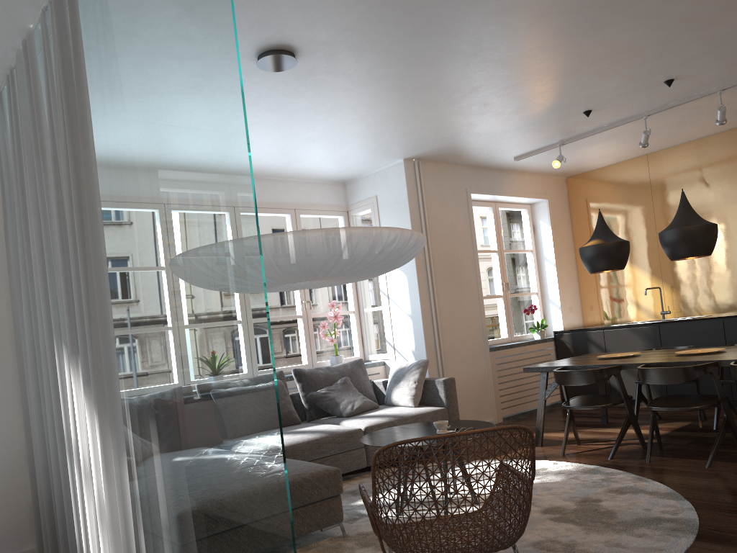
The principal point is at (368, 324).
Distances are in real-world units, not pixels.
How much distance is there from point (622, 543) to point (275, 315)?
5244 cm

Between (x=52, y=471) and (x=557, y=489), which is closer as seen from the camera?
(x=52, y=471)

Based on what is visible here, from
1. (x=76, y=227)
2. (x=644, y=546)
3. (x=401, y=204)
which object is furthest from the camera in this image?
(x=401, y=204)

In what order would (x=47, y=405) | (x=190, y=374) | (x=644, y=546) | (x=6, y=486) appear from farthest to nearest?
(x=6, y=486) → (x=47, y=405) → (x=644, y=546) → (x=190, y=374)

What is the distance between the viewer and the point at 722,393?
168 inches

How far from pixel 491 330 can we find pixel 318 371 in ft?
153

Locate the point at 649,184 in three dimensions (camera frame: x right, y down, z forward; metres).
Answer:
(3.22, -1.60, 7.29)

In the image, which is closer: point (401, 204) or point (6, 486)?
point (6, 486)

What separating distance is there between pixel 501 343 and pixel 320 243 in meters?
4.75

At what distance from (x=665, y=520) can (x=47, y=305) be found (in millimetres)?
3304

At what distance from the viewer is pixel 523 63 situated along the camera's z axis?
4.23 metres

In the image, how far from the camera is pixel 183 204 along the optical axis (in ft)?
7.16

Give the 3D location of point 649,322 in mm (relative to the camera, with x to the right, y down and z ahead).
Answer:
(2957, -15, 6696)

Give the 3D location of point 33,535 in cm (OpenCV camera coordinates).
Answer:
(-207, 130, 394)

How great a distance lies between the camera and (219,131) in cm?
195

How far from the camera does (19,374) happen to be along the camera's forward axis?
378 cm

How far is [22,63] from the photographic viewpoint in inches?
129

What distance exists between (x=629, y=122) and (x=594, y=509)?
382 centimetres

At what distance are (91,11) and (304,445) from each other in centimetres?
297

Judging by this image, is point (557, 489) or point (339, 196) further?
point (339, 196)

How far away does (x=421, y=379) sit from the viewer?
5.65m

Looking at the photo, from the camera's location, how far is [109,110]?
2.64m

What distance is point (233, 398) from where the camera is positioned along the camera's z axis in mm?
2018
